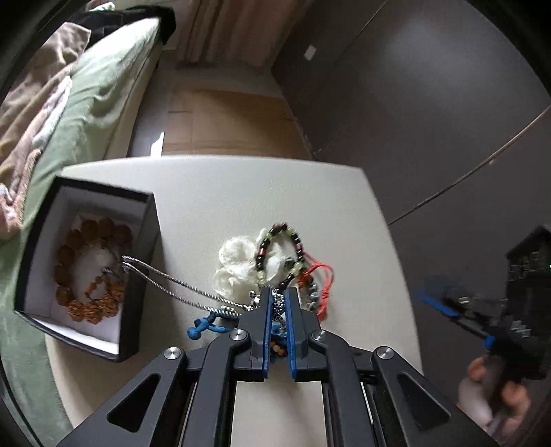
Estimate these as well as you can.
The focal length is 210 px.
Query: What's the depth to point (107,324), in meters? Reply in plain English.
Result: The z-distance from the camera to point (107,324) is 0.115 m.
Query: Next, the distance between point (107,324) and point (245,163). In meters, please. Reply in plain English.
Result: Straight-line distance, point (107,324) to point (245,163): 0.218 m.
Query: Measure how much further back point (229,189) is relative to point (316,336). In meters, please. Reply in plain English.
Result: Behind point (316,336), at a greater camera distance, sits point (229,189), by 0.137 m.
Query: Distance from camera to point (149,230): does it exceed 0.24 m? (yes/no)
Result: No
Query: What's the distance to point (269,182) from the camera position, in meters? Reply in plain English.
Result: The distance between the lens and point (269,182) is 0.238 m.
